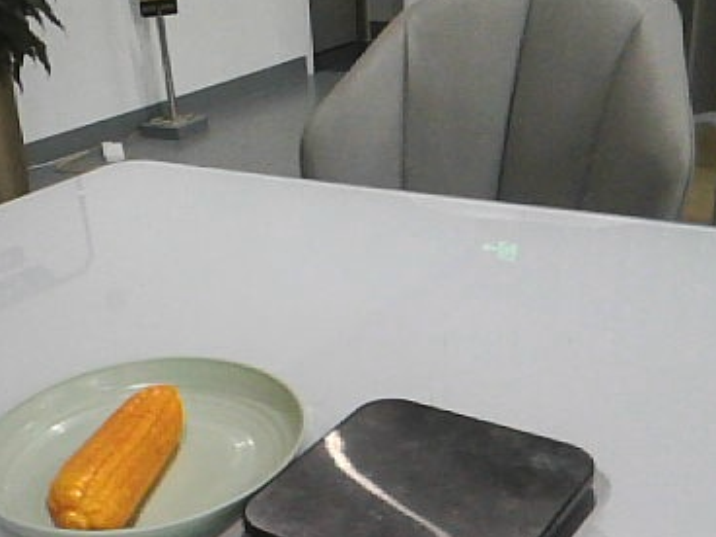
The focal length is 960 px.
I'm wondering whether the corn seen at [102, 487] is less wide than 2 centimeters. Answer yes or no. No
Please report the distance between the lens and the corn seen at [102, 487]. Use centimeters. 49.9 centimeters
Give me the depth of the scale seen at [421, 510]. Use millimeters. 456 millimeters
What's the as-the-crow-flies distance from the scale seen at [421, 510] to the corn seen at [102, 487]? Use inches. 6.5 inches
